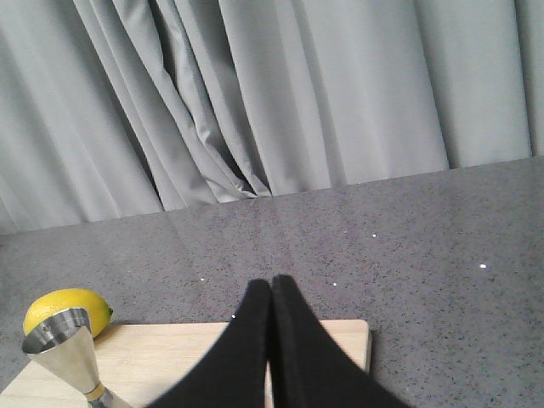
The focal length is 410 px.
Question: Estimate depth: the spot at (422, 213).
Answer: 55.0 centimeters

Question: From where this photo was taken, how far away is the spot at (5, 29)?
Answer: 73.5 centimeters

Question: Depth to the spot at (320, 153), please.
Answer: 70.3 centimeters

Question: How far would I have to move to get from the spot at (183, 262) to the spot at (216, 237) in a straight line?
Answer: 6.7 centimeters

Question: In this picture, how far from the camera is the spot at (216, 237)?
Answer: 65.6 centimeters

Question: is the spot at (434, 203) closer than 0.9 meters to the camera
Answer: yes

